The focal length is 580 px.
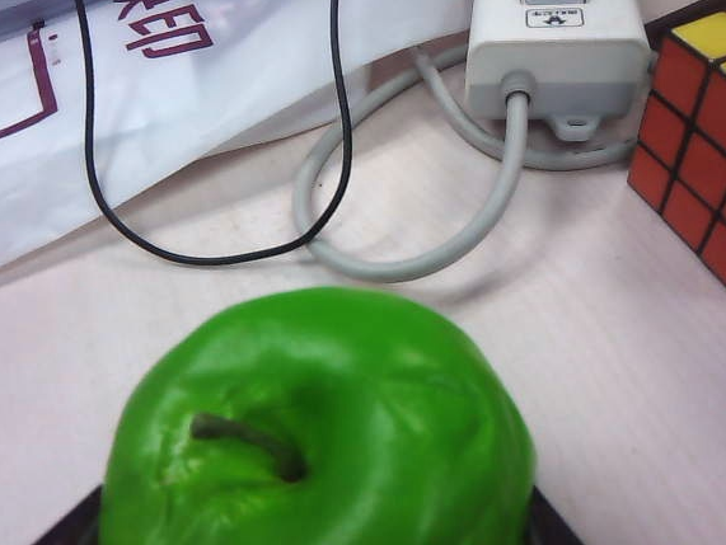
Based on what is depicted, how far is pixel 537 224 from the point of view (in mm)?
194

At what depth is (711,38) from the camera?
0.489 feet

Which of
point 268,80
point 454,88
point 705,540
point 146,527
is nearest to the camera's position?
point 146,527

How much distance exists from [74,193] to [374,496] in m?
0.187

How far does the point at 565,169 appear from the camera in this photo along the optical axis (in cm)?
20.5

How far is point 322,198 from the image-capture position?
21.7 centimetres

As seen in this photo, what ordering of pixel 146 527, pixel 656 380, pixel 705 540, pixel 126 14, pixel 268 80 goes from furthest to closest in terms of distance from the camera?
pixel 126 14 > pixel 268 80 > pixel 656 380 > pixel 705 540 > pixel 146 527

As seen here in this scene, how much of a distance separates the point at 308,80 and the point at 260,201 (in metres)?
0.048

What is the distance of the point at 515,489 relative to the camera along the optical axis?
8.9cm

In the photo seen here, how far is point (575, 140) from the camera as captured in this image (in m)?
0.199

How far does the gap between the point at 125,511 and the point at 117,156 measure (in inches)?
6.54

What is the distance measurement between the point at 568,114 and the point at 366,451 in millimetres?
158

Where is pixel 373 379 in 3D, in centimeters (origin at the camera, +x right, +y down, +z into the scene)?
(0.2, 1.6, 8.9)

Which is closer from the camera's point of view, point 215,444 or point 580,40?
point 215,444

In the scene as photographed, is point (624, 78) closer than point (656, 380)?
No

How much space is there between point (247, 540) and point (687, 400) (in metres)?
0.124

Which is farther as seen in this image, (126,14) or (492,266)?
(126,14)

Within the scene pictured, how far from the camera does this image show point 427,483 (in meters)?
0.080

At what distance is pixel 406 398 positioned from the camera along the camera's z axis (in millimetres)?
87

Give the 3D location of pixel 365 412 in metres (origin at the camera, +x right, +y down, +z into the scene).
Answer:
(0.000, 0.021, 0.086)

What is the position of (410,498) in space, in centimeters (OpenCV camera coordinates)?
(0.6, 3.0, 7.8)

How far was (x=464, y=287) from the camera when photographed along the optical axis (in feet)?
0.601

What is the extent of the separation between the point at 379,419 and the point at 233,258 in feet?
0.429
